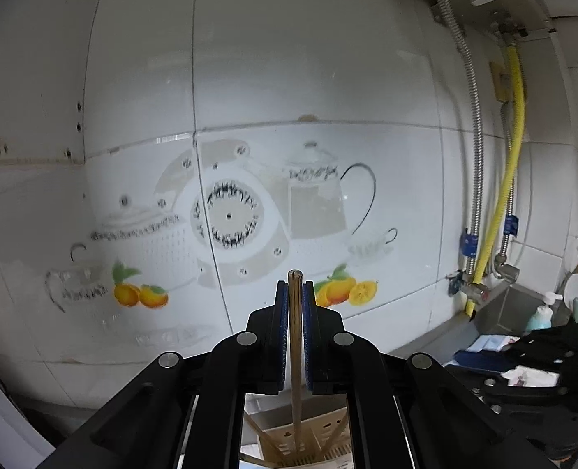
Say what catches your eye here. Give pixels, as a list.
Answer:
- cream utensil holder (314, 457)
- wooden chopstick (295, 353)

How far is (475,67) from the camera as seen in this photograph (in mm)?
302

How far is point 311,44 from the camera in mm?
225

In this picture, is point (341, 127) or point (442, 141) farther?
point (442, 141)

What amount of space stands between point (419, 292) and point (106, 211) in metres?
0.442

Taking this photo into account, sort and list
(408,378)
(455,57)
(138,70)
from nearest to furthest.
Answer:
(408,378), (138,70), (455,57)

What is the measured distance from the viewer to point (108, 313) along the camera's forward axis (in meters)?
0.230

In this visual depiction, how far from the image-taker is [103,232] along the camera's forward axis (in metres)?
0.211

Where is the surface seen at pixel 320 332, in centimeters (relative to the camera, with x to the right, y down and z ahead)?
(1.1, 3.5, 8.5)

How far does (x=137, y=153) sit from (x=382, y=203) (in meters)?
0.284

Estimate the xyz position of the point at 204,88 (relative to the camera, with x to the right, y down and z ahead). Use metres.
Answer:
(-0.084, -0.142, 0.209)

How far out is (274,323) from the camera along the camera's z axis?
0.091 m

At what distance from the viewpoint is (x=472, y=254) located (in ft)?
1.104

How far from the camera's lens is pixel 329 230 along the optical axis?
286 millimetres

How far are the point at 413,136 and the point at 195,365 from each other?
1.123 ft

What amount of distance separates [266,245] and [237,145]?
10.8cm

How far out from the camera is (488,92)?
1.065 ft

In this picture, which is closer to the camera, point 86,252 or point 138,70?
point 138,70
